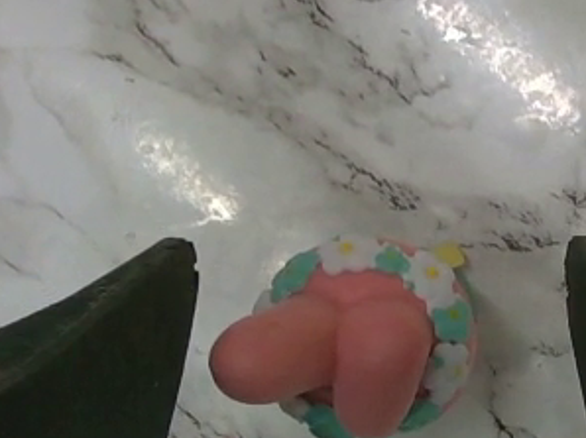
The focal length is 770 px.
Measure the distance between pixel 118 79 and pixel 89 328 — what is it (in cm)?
12.6

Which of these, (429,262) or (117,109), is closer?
(429,262)

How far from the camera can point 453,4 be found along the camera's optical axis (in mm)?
189

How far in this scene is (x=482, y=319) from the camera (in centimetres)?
18.8

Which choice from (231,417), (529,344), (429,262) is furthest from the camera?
(231,417)

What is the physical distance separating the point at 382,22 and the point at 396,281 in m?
0.082

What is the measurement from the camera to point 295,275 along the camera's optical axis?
15.0cm

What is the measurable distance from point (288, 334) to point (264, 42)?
10.1cm

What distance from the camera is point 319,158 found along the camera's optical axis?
0.201m

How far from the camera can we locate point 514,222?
185 millimetres

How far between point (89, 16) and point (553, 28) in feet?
0.420

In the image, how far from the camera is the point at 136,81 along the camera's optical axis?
21.8 centimetres

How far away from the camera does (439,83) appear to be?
0.191m

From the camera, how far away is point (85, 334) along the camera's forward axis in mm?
106

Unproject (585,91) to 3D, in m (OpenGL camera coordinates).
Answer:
(0.071, 0.031, -0.179)

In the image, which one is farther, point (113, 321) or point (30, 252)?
point (30, 252)

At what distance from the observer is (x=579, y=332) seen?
0.445 feet

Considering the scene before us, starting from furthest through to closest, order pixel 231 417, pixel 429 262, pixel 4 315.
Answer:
pixel 4 315, pixel 231 417, pixel 429 262

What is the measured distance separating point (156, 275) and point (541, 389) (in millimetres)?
102

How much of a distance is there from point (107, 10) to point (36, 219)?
62mm

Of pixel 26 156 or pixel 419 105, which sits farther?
pixel 26 156

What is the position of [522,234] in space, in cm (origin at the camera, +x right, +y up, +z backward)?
(5.6, -0.4, -18.5)

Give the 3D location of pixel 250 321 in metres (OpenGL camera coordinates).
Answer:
(-0.007, -0.017, -0.132)
